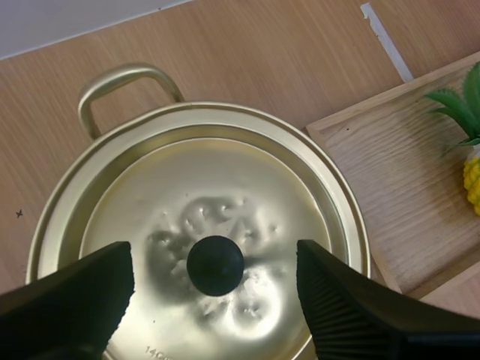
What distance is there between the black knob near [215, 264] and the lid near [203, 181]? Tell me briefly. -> Around 0.048 m, point to point.
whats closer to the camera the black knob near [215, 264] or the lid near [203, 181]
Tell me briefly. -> Looks like the black knob.
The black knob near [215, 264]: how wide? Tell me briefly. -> 0.025 m, roughly.
